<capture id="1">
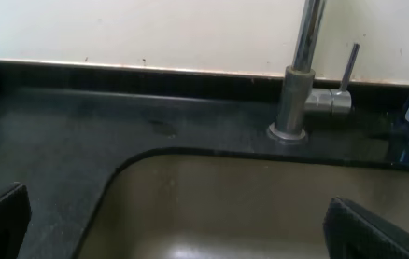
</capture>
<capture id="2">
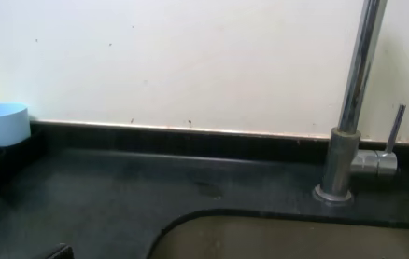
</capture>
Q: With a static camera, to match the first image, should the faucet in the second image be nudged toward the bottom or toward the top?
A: Toward the top
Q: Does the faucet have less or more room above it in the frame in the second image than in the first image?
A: More
